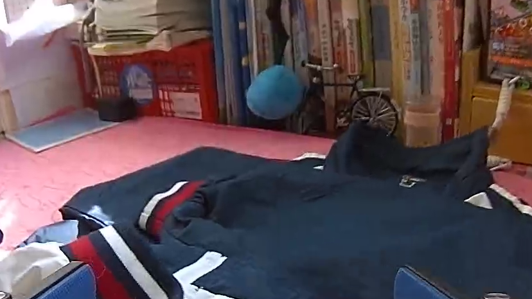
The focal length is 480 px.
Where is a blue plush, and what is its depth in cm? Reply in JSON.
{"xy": [276, 92], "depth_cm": 65.3}
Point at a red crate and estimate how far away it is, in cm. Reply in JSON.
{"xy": [169, 83], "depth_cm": 79.8}
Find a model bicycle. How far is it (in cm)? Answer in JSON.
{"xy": [369, 107], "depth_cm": 63.0}
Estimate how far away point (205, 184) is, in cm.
46.1
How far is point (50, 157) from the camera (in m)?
0.71
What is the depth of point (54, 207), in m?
0.54
